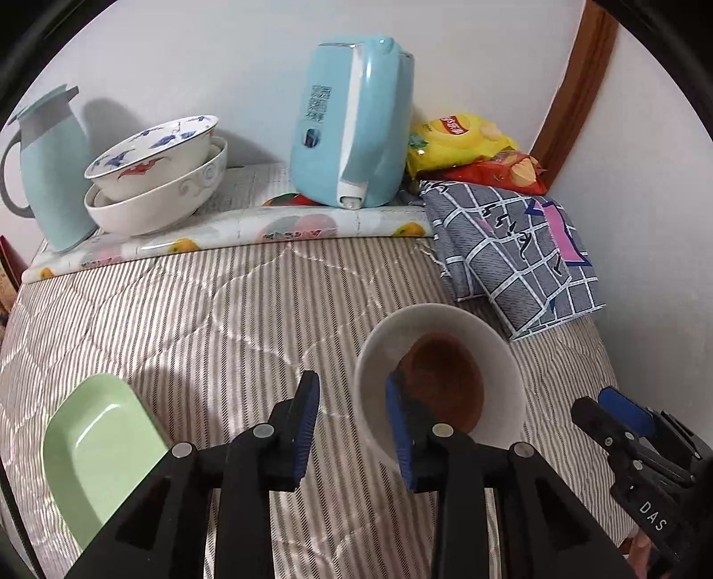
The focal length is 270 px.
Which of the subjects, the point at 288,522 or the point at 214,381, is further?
the point at 214,381

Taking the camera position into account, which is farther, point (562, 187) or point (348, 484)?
point (562, 187)

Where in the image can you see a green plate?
(93, 446)

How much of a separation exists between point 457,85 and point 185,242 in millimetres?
460

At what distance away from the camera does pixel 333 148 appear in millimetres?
247

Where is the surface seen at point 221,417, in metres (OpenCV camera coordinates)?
(-0.098, 0.081, 0.177)

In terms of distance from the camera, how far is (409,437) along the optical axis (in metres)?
0.08

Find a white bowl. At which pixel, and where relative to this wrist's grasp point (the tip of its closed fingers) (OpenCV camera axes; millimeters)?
[494,356], offset (105, -1, 51)

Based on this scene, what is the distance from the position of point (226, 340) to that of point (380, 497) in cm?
17.4

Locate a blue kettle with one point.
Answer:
(356, 124)

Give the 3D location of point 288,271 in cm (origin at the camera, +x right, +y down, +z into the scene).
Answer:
(-6.1, -3.8, 26.0)

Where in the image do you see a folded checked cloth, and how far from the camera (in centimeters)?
(517, 254), 27.1 centimeters

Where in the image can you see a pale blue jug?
[48, 169]

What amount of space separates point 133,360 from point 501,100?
0.65 meters

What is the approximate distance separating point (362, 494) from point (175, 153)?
1.102ft

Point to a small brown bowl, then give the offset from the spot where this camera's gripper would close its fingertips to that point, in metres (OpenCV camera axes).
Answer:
(446, 378), offset (0.065, 0.012, 0.046)

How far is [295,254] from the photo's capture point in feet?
0.90

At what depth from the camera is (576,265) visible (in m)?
0.29

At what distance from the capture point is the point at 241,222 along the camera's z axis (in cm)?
25.3

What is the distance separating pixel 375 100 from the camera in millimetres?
168

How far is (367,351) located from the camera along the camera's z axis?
0.16m

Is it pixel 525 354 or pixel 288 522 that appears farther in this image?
pixel 525 354

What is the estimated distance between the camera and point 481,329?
0.19m
